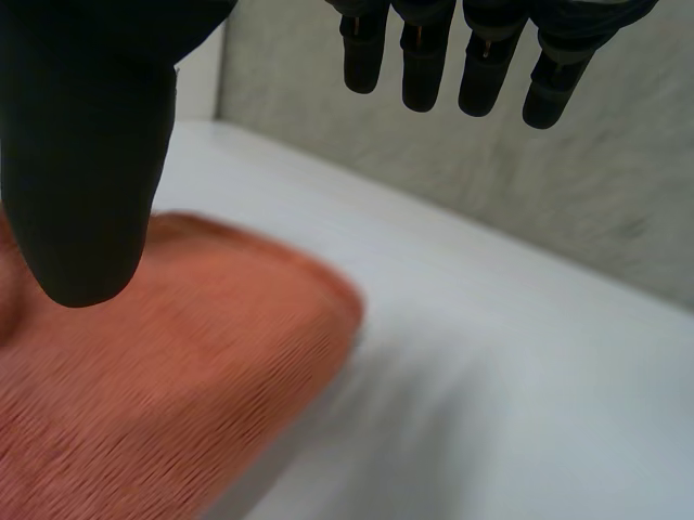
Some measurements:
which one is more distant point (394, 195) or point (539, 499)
I think point (394, 195).
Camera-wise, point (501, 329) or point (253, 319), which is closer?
The closer one is point (253, 319).
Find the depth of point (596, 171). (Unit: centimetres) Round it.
Roughly 54cm.
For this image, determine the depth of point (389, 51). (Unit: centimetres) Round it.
The camera is 66cm from point (389, 51).
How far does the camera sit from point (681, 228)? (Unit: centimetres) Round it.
Maybe 51cm.
